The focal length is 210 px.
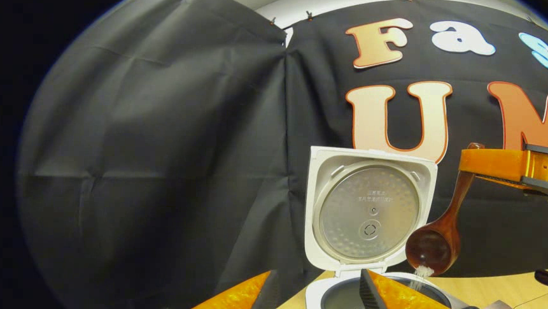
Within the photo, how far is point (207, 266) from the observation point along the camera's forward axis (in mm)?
531

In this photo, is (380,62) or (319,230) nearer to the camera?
(319,230)

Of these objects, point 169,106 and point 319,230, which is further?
point 169,106

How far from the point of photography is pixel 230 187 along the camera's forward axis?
0.626 metres

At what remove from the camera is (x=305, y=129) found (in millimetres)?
790

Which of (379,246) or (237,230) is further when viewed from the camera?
(237,230)

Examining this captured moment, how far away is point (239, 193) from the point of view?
2.106ft

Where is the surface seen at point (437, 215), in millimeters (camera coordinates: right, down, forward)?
(450, 179, 407)

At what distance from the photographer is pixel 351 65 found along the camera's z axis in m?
0.681

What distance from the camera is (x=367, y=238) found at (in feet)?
1.020

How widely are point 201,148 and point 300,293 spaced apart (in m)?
0.562

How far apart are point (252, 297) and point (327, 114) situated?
2.452 feet

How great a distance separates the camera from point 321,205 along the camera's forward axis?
308 mm

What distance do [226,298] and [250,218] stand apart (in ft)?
1.878

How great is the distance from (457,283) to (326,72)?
1.029m

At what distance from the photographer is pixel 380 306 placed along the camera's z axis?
66 millimetres

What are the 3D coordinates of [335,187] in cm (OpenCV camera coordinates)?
(9.8, 5.9, 30.9)

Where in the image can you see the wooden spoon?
[439,239]
